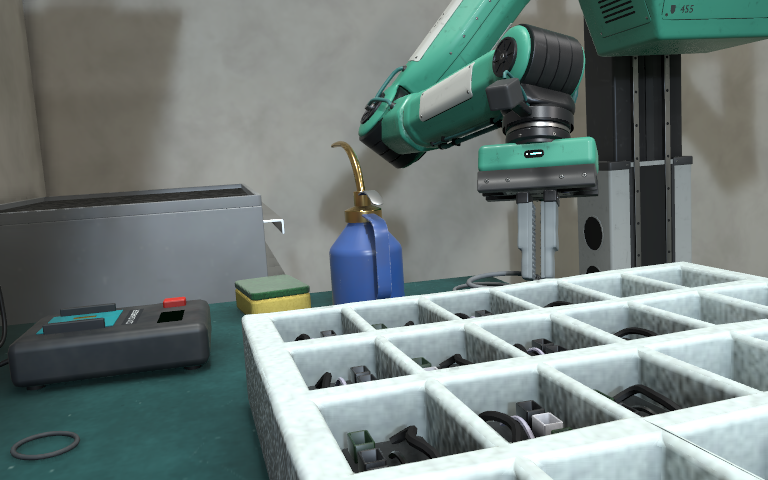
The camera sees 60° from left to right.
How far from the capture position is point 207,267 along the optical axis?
38.05 inches

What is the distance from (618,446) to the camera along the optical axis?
0.755ft

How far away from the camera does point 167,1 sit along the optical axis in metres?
1.636

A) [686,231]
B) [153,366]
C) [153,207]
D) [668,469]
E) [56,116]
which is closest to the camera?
[668,469]

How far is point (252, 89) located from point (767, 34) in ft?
3.787

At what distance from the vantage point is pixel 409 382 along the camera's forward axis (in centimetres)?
30.1

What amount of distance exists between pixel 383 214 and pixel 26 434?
1.429 metres

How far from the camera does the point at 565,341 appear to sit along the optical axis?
39.4 centimetres

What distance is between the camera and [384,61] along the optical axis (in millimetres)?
1781

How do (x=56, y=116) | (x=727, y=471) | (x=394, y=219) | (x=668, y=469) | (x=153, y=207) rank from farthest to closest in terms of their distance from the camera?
(x=394, y=219)
(x=56, y=116)
(x=153, y=207)
(x=668, y=469)
(x=727, y=471)

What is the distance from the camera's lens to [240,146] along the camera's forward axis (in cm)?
171.5

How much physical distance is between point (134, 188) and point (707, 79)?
1694 millimetres

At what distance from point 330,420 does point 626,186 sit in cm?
105.9

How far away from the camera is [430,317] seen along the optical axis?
0.453 meters

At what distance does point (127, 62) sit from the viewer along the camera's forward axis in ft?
5.346

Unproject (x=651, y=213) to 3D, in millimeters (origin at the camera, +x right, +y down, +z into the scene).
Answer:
(500, -50, 1239)

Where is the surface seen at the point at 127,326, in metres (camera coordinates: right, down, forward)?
(-0.209, 0.070, 0.540)

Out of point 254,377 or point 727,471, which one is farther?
point 254,377

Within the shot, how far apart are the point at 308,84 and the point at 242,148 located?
0.241 metres

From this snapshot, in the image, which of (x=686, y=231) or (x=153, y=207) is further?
(x=686, y=231)

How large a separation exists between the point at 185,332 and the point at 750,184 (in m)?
2.068

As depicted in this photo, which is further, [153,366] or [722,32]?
[722,32]

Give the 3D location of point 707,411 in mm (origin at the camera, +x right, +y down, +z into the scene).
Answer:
(122, 65, 250)
